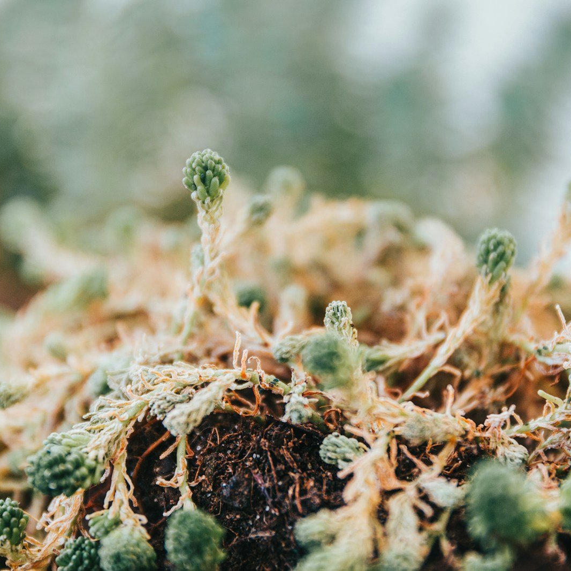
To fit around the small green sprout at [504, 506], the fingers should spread 0.012 metres.
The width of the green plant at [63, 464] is 0.010 metres.
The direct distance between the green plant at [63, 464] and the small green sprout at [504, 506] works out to 0.069 metres.
